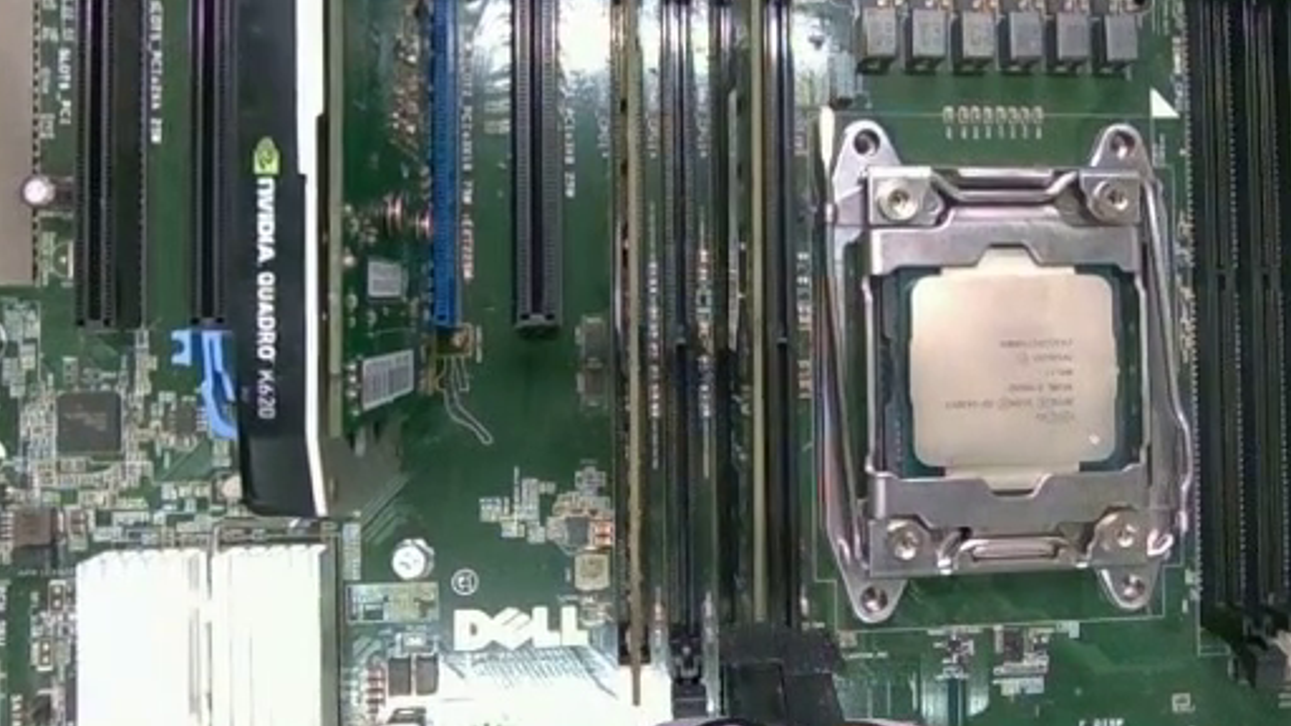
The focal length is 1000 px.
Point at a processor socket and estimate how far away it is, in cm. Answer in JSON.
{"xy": [1007, 364], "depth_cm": 20.3}
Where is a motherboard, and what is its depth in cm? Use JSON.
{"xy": [543, 505], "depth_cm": 20.1}
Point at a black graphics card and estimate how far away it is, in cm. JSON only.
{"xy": [266, 175], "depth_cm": 13.0}
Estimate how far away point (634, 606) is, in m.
0.196
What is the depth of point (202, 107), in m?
0.191
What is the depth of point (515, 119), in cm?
20.0
